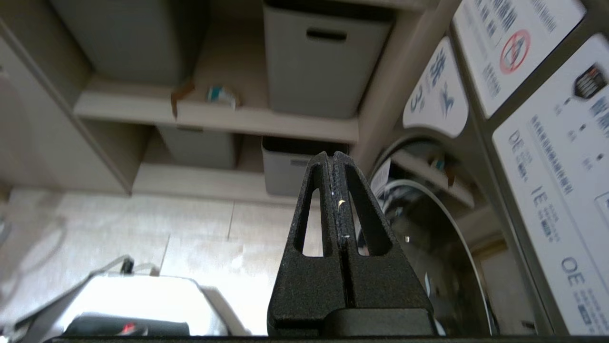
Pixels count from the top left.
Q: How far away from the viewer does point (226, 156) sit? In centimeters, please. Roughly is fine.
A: 105 cm
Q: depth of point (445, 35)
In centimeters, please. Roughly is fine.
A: 37 cm
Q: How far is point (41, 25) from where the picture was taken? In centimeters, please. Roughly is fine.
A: 62 cm
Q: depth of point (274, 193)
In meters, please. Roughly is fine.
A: 1.10 m
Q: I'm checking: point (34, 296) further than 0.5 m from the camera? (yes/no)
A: yes
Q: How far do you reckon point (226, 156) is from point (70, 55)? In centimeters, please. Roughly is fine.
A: 49 cm
